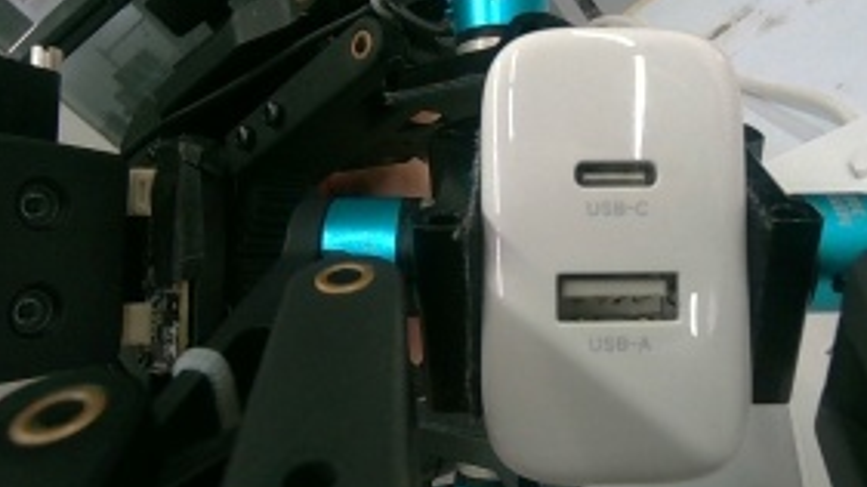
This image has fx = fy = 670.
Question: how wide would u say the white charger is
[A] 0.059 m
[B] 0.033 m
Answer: [B]

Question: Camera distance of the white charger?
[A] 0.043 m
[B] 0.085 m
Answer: [B]

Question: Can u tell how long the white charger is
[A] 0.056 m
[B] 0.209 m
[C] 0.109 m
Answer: [A]

